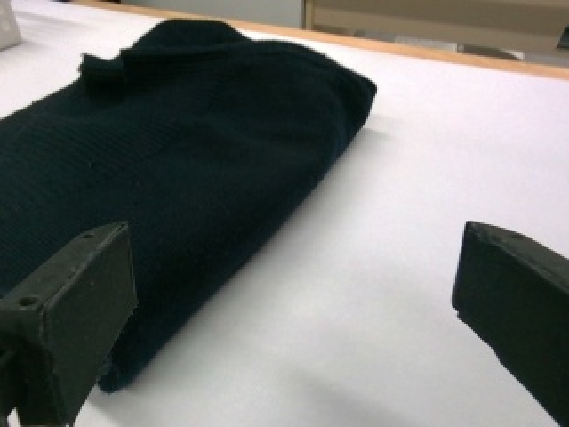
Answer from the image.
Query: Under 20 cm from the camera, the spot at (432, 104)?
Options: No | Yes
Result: No
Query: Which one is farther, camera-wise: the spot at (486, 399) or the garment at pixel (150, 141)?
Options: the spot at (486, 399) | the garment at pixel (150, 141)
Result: the garment at pixel (150, 141)
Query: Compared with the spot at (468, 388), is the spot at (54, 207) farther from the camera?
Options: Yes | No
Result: Yes
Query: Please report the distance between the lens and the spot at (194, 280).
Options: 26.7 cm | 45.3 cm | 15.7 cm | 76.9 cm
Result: 15.7 cm
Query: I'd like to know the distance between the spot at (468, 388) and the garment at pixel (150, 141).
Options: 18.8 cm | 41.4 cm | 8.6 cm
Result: 18.8 cm
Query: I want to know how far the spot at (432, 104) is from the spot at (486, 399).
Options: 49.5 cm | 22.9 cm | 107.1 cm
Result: 22.9 cm
